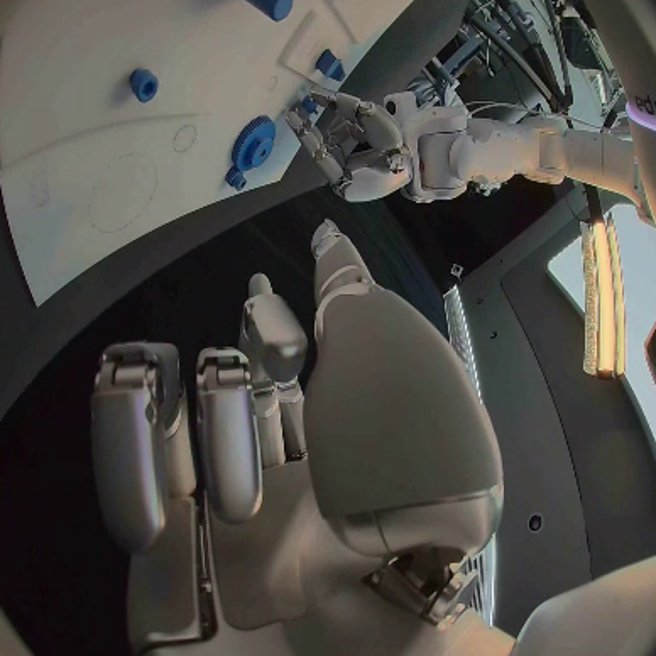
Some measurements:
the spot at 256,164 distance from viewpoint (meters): 0.24
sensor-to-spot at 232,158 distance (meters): 0.22
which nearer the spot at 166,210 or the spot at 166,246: spot at 166,210
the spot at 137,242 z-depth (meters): 0.19
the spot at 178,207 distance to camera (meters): 0.20
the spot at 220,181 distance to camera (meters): 0.24
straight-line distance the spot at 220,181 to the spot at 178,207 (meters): 0.06
